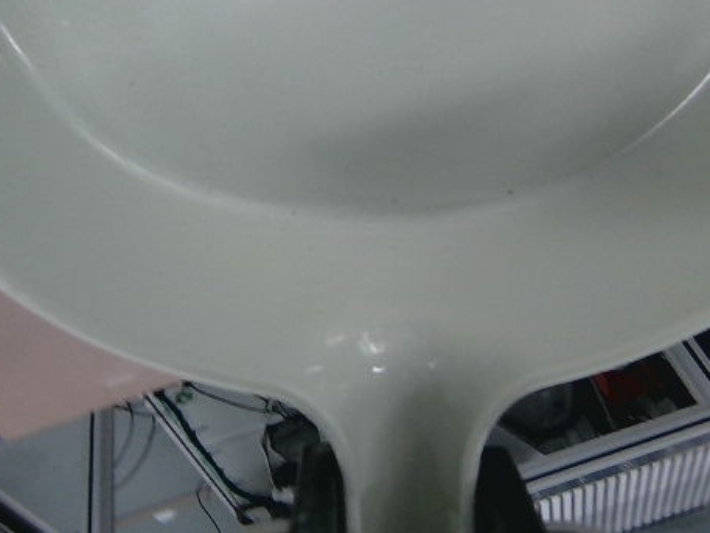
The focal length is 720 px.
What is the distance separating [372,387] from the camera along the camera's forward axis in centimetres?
14.9

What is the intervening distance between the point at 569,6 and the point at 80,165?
4.73 inches

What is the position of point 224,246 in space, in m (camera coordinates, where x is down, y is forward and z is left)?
(-0.005, 0.169, 0.031)

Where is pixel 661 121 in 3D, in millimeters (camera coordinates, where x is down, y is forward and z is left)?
(-35, 173, -74)

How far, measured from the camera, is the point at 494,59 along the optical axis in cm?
17.4

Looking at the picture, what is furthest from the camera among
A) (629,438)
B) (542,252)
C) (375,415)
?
(629,438)

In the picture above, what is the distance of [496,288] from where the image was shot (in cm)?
16.2

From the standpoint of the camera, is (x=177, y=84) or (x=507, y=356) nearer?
(x=507, y=356)

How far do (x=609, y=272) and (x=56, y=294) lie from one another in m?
0.113

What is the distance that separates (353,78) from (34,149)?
0.075 metres

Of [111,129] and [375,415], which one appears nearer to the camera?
[375,415]

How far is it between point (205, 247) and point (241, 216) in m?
0.016

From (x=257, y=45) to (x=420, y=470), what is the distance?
104 mm

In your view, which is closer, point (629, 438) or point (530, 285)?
point (530, 285)

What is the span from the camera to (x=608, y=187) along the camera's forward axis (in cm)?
17.2

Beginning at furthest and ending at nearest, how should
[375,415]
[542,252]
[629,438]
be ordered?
[629,438], [542,252], [375,415]

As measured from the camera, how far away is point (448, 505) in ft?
0.441

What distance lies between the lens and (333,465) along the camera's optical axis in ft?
0.483

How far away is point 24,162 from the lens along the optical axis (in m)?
0.155

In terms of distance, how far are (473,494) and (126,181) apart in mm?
105

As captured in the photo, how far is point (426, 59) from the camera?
17.5cm

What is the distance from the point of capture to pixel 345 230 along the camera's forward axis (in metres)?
0.180

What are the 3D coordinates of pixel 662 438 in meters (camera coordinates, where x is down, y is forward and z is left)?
(0.300, 1.276, -0.536)
